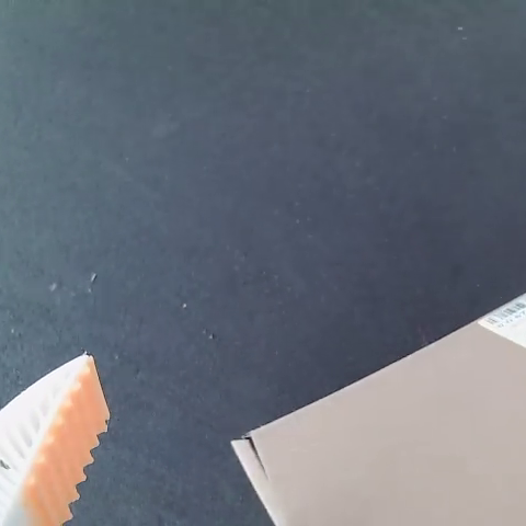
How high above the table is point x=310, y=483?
Roughly 3.8 inches.
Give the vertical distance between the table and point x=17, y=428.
Roughly 7.9 inches.
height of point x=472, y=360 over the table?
Roughly 3.9 inches.
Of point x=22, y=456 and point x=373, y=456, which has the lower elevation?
Point x=373, y=456.
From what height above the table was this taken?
Roughly 11.9 inches.
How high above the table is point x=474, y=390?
Roughly 4.1 inches.
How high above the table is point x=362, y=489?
Roughly 4.0 inches.
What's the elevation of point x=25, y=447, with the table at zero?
Roughly 8.1 inches.
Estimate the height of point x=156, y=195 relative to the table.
Roughly 0.0 inches.
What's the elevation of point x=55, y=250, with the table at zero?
Roughly 0.0 inches.
